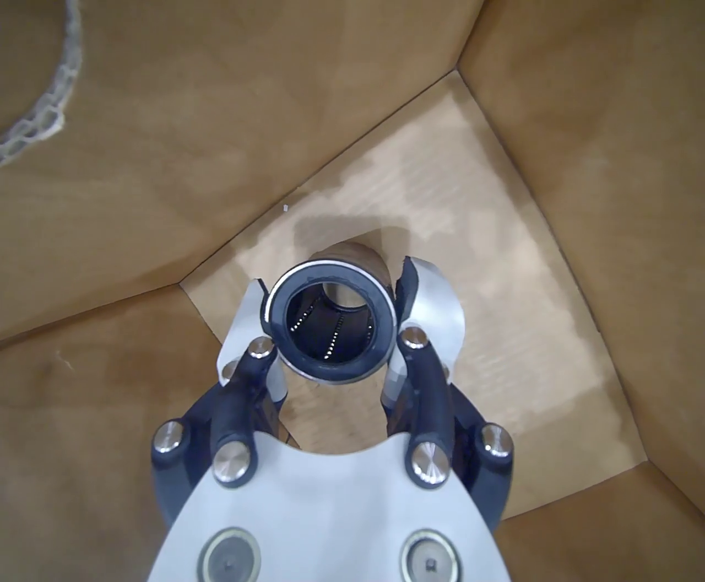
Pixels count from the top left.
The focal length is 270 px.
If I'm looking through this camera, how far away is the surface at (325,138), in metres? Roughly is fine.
0.12
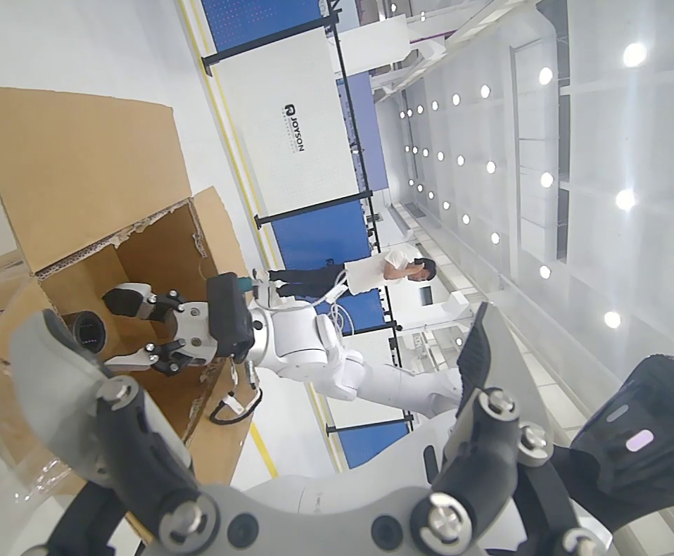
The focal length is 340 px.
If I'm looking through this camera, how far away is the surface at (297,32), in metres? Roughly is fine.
2.65
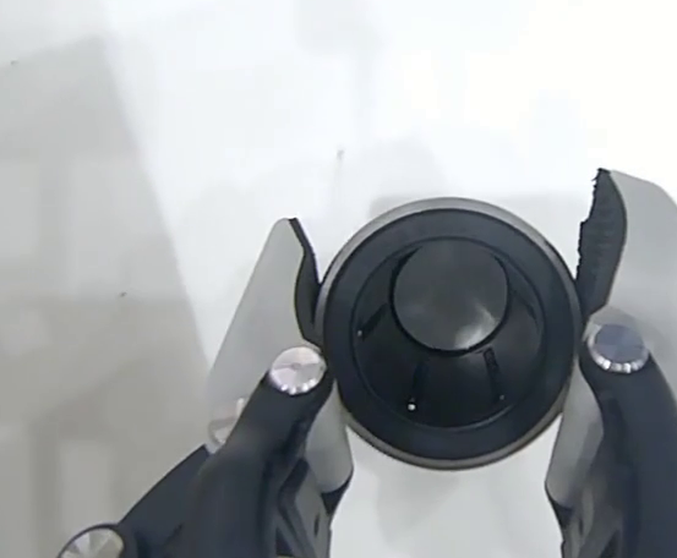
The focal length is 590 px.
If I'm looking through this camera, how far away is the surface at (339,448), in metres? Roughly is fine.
0.10
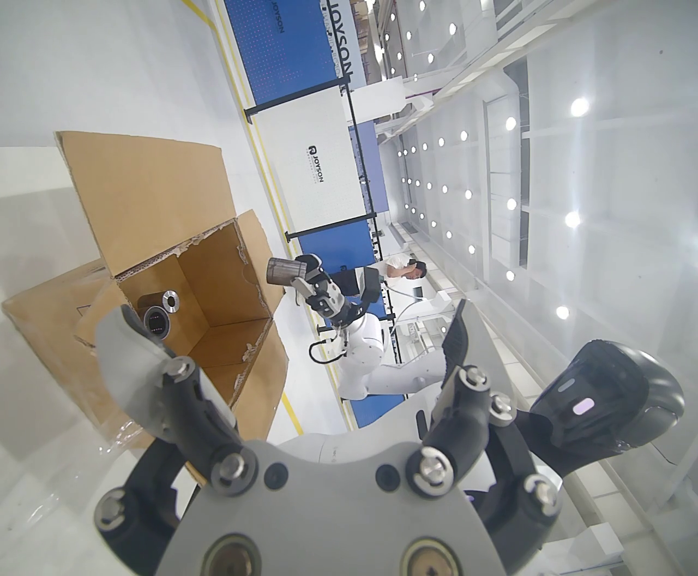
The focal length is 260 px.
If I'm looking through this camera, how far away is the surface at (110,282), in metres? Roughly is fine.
0.23
